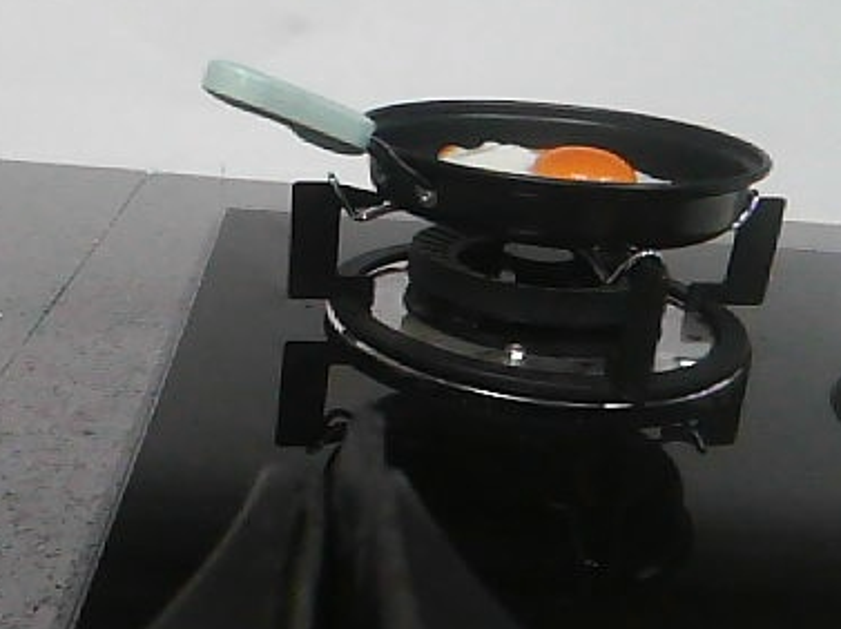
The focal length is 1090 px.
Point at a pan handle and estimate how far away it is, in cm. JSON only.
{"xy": [277, 94], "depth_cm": 35.1}
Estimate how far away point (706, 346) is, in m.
0.453
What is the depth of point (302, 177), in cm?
72.3
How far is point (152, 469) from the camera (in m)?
0.334
